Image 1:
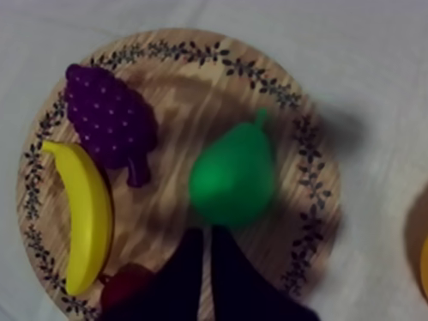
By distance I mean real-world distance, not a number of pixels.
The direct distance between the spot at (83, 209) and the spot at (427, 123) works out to 0.32 meters.
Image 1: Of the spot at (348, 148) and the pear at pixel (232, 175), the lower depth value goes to the pear at pixel (232, 175).
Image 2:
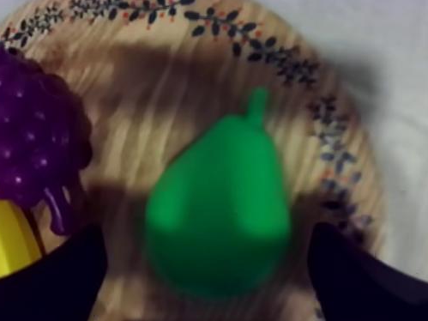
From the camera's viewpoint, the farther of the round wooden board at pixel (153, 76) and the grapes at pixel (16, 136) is the round wooden board.
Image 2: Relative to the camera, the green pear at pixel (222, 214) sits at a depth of 0.12 meters.
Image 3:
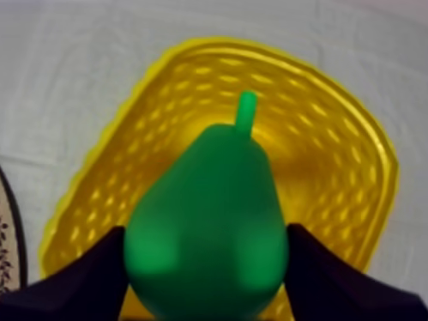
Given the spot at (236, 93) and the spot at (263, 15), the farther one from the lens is the spot at (263, 15).
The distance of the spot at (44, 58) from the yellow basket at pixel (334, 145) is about 0.30 meters.
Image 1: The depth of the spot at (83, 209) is 0.26 meters.
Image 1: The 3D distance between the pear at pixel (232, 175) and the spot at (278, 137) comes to 0.07 meters.
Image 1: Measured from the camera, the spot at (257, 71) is 0.28 meters away.
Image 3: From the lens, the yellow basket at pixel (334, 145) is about 0.25 meters away.
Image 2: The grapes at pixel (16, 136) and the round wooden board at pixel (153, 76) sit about 0.08 meters from each other.
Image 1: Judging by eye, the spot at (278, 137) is 0.27 meters from the camera.
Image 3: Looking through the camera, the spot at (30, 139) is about 0.29 meters away.
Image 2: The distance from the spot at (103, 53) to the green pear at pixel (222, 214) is 0.12 meters.
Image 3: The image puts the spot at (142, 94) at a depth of 0.20 meters.
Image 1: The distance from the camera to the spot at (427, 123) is 0.26 meters.
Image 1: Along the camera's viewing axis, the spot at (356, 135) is 0.27 meters out.
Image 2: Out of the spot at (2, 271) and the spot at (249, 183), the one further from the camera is the spot at (2, 271).
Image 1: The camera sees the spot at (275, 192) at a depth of 0.27 meters.
